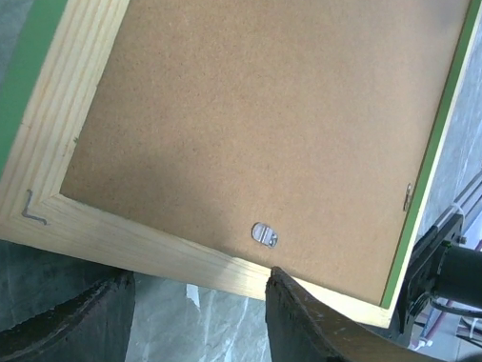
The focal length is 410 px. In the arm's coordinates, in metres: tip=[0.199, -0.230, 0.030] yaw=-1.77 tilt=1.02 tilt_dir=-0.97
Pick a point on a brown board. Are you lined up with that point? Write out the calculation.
Brown board: at (265, 105)
Going straight down, the gripper lands at: (196, 272)
Gap right in the image ≈ 0.046 m
Gap up in the image ≈ 0.060 m
Image right, in the arm's axes = (cos(yaw), sin(yaw)) = (cos(-1.77), sin(-1.77)) = (-0.198, -0.980)
Image up, in the arm's axes = (-sin(yaw), cos(yaw)) = (0.980, -0.198)
Move = gap right · image right + gap up · image up = 0.046 · (-0.198, -0.980) + 0.060 · (0.980, -0.198) = (0.050, -0.057) m
New position = tip + move = (0.199, -0.230) + (0.050, -0.057) = (0.249, -0.287) m
Length of the move = √(0.050² + (-0.057)²) = 0.076 m
Lined up (within 0.02 m)? 0.076 ≥ 0.02, so no
